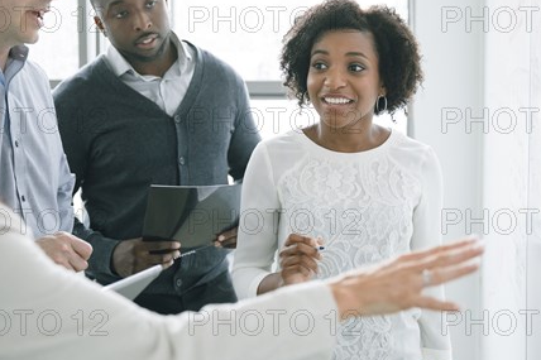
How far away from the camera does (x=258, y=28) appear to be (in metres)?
3.65

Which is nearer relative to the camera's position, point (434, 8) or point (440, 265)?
point (440, 265)

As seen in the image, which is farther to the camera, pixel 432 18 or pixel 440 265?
pixel 432 18

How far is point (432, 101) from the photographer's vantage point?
3.31 meters

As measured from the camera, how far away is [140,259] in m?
2.18

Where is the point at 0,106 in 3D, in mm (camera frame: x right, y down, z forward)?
(-550, -150, 1835)

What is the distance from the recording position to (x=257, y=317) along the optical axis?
1.03 m

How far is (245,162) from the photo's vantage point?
2494 mm

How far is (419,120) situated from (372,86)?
1479 mm

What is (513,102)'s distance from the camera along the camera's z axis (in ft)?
8.44

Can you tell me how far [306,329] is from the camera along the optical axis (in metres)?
1.01

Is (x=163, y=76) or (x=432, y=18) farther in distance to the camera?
(x=432, y=18)

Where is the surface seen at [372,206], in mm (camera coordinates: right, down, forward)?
(202, 53, 1755)

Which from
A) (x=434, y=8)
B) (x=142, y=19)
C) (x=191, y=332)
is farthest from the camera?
(x=434, y=8)

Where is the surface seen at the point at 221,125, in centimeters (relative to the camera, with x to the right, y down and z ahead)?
(-13, -15, 241)

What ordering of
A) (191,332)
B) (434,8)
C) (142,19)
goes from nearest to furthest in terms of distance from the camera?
(191,332) → (142,19) → (434,8)

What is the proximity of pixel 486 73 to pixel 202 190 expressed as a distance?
150cm

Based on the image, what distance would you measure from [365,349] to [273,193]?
359 mm

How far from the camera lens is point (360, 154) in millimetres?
1824

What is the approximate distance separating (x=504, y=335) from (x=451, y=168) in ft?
2.49

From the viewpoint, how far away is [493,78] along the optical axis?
2.96m

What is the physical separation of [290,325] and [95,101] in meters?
1.47

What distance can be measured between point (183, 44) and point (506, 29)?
1.01 m
